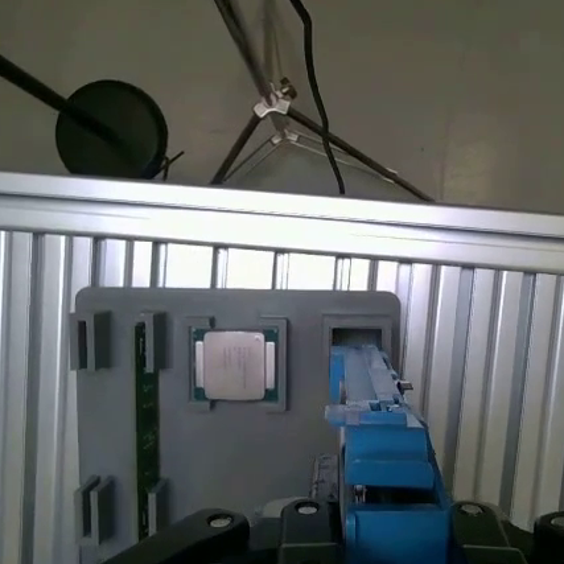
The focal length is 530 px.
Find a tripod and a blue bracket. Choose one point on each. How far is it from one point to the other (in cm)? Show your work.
Tripod: at (278, 106), depth ≈ 93.5 cm
Blue bracket: at (395, 499), depth ≈ 12.1 cm
Difference across the image ≈ 42.6 cm
Depth difference = 93.5 - 12.1 = 81.4 cm
Straight-line distance = √(difference across the image² + depth difference²) = √(42.6² + 81.4²) = 91.9 cm
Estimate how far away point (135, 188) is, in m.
0.334
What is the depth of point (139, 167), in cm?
108.2
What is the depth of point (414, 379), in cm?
34.0
